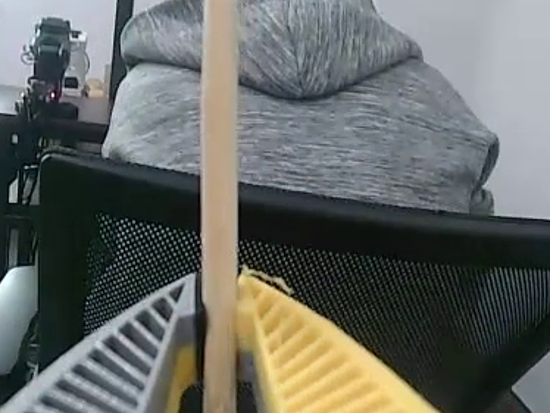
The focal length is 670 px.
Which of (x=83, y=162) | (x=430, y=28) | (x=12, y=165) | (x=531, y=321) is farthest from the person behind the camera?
(x=430, y=28)

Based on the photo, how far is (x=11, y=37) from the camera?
6.340ft

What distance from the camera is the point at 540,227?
49.9cm

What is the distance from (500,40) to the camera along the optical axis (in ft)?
4.997

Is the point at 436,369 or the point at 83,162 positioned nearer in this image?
the point at 83,162

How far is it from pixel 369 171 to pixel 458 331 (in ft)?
0.628

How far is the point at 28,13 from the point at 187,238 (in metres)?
1.721

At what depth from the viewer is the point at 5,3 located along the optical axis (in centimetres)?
191.0

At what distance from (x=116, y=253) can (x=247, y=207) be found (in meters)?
0.101

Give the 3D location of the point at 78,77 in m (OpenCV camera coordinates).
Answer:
(-0.402, -0.265, 1.344)

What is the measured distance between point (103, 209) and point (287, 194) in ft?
0.399

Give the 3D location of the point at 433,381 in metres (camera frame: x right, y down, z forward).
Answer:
(0.139, 0.154, 0.608)

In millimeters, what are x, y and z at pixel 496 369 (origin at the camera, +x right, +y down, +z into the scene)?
(201, 148, 627)

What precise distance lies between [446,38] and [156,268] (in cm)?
147.7

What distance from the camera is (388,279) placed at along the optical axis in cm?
49.3

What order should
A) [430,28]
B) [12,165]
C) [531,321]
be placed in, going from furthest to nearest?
[430,28]
[12,165]
[531,321]

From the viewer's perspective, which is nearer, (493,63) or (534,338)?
(534,338)

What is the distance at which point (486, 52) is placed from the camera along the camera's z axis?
62.13 inches

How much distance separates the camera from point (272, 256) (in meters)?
0.455

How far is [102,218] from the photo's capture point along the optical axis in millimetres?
444

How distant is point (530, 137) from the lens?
1.383 meters

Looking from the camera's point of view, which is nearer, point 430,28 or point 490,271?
point 490,271

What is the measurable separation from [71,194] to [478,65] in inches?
53.45
